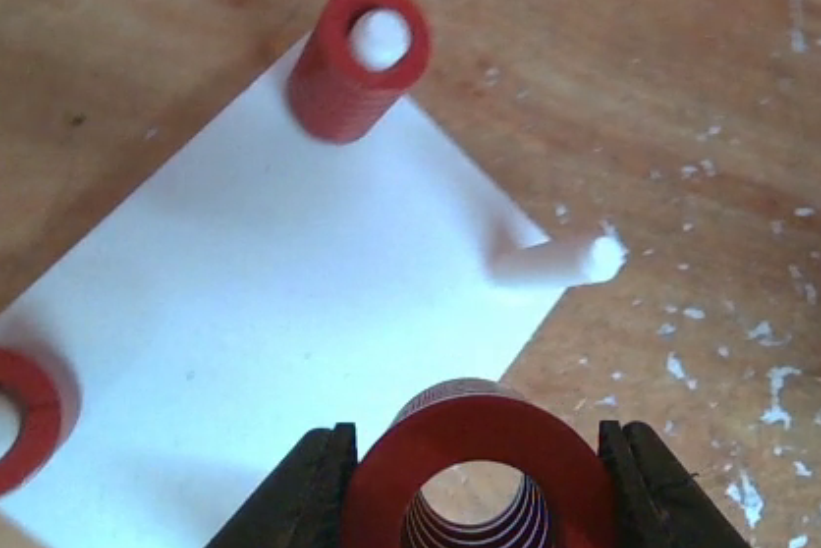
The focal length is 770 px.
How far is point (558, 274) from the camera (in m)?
0.215
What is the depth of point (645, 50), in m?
0.312
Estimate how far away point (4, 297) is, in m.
0.209
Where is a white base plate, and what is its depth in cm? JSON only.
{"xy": [285, 283], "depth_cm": 22.7}
